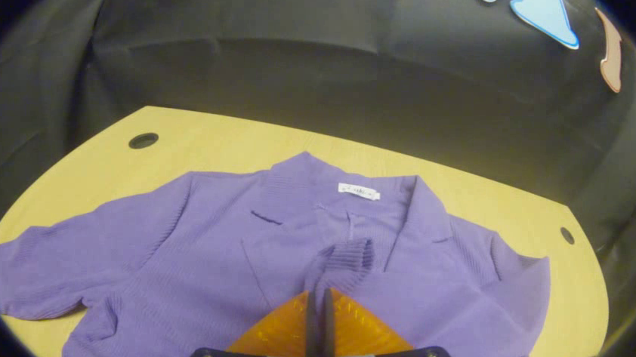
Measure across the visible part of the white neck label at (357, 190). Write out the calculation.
True size ≈ 5.3 cm
Edges: (338, 186), (380, 196)
Size in pixels = √((380 − 338)² + (196 − 186)²) = 43 px
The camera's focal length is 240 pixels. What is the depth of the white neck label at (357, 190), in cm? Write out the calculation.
Depth = focal length × true size ÷ size in pixels = 240 × 5.3 ÷ 43 = 29.6 cm
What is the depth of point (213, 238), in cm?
20.1
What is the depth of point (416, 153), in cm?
40.2
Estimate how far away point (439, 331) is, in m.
0.141
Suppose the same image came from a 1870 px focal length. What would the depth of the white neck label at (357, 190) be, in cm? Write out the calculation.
Depth = focal length × true size ÷ size in pixels = 1870 × 5.3 ÷ 43 = 230.5 cm
